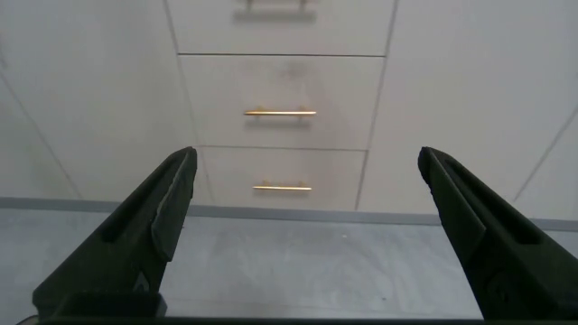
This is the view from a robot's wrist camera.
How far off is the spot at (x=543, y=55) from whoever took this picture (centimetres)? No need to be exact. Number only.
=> 53
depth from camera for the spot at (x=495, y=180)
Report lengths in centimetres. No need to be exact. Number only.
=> 72
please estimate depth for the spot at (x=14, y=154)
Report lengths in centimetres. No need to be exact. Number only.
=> 77
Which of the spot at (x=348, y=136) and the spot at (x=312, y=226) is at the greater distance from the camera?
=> spot at (x=312, y=226)
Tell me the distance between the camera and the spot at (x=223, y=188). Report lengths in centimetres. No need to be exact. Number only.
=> 78
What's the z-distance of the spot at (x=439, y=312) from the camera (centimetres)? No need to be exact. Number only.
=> 70
